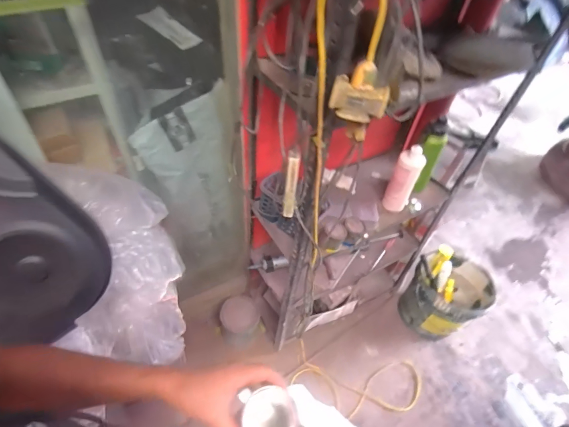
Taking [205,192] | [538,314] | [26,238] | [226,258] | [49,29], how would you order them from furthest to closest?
[538,314], [226,258], [205,192], [49,29], [26,238]

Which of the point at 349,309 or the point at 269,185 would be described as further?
the point at 349,309

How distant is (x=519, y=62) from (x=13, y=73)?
3.561ft

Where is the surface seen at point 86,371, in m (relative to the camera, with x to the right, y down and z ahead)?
(-0.253, 0.201, 0.390)

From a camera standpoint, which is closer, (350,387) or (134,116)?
(134,116)

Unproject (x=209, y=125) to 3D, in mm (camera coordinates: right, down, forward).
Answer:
(-200, -232, 840)

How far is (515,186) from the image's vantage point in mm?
2159

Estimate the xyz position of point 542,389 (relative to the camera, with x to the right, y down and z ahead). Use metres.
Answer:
(1.053, 0.726, 1.428)

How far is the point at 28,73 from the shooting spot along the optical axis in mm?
622

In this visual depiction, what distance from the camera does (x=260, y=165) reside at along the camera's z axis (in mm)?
1044

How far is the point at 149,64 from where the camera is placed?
0.698 meters

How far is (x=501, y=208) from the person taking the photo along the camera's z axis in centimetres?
208.3

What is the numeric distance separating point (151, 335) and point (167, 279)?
135mm

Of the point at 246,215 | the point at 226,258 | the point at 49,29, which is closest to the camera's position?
the point at 49,29

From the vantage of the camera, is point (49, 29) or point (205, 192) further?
point (205, 192)

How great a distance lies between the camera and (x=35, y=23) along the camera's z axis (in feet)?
1.725

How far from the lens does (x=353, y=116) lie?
524mm

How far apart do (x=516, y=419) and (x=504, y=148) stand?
1.736 metres

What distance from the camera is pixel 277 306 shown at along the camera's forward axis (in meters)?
1.413

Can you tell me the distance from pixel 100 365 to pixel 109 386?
0.029 meters

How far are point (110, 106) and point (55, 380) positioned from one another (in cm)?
58.7

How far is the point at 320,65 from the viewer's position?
506mm

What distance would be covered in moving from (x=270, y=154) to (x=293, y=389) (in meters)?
0.954
